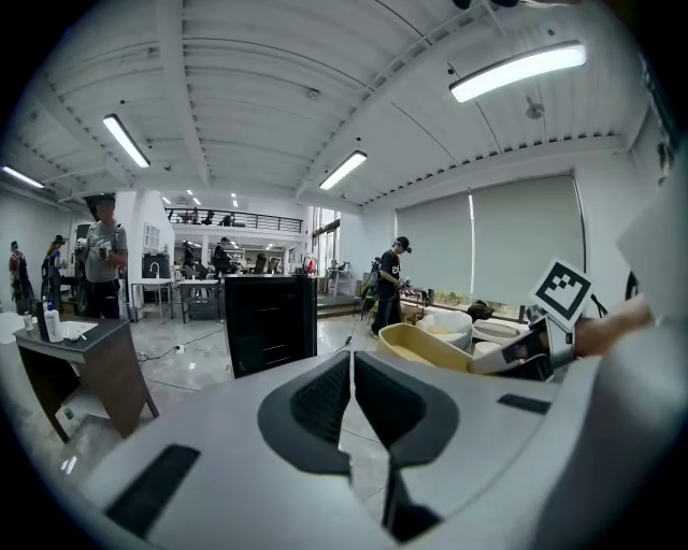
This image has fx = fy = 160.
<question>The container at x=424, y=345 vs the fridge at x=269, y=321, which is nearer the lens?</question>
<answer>Going with the container.</answer>
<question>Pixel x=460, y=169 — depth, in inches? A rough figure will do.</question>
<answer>82 in from the camera.</answer>
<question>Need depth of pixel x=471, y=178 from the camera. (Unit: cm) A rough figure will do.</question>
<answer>Close to 211 cm.</answer>
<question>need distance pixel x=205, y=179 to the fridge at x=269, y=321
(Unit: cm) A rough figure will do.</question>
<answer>Looks like 330 cm.</answer>
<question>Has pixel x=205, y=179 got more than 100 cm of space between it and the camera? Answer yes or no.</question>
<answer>Yes</answer>
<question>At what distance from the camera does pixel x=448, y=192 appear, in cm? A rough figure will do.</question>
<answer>Close to 252 cm.</answer>
